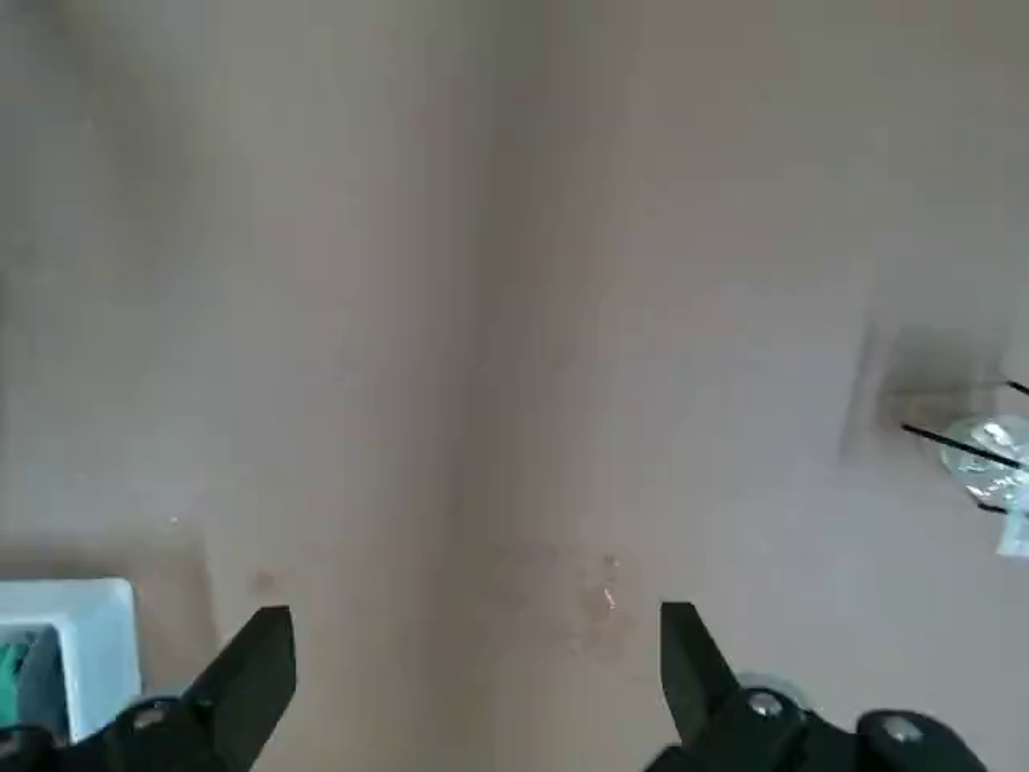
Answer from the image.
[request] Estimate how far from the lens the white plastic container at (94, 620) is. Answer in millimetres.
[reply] 527
